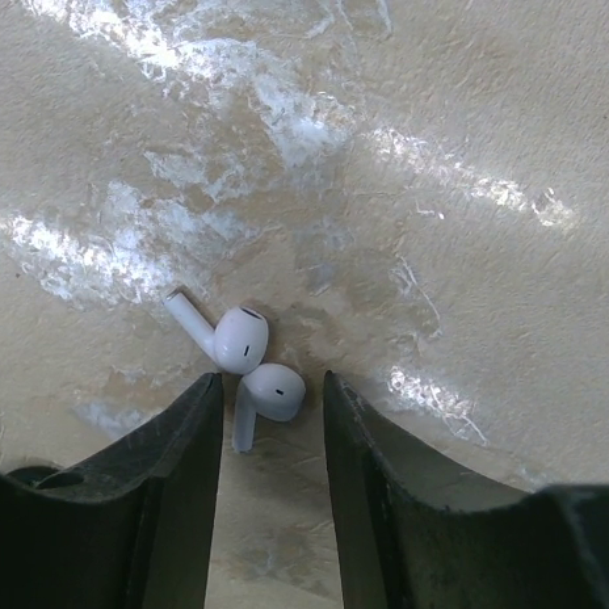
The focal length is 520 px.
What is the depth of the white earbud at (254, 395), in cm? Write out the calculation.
Physical size ~ 1.5 cm
Edges: (242, 379), (272, 419)
Size in pixels = sqrt((272 - 242)**2 + (419 - 379)**2) = 50 px
Depth = focal length * physical size / size in pixels = 520 * 1.5 / 50 = 15.6 cm
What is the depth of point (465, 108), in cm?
13.0
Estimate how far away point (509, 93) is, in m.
0.13
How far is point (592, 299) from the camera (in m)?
0.14
